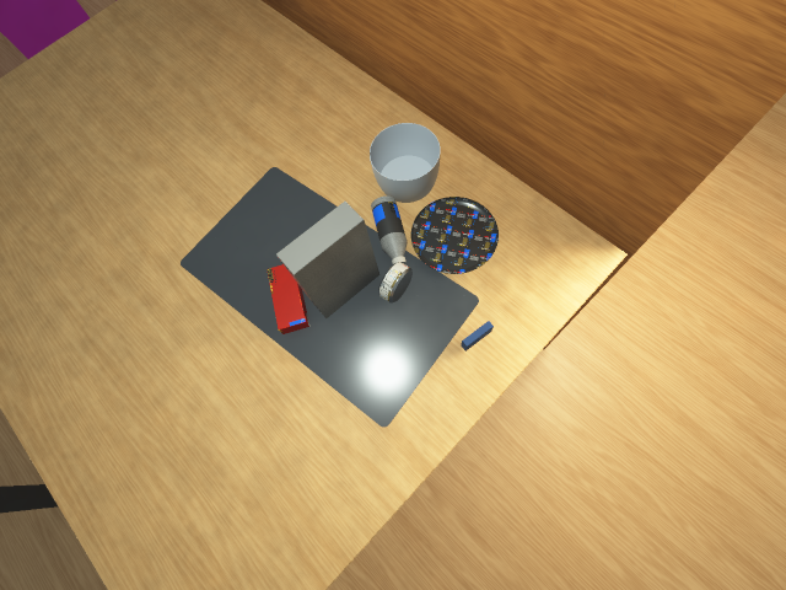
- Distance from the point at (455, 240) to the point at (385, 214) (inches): 6.7 inches
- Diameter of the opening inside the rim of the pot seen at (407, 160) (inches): 6.1 inches
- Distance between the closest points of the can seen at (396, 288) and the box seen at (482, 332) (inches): 6.5 inches
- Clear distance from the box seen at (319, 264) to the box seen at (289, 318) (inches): 0.6 inches
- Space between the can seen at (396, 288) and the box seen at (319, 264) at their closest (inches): 1.4 inches
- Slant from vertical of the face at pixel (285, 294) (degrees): 90°
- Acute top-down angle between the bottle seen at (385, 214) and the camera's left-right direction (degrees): 77°
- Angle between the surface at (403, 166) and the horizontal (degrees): 0°
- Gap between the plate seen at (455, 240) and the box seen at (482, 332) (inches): 4.8 inches
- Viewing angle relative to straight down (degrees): 22°
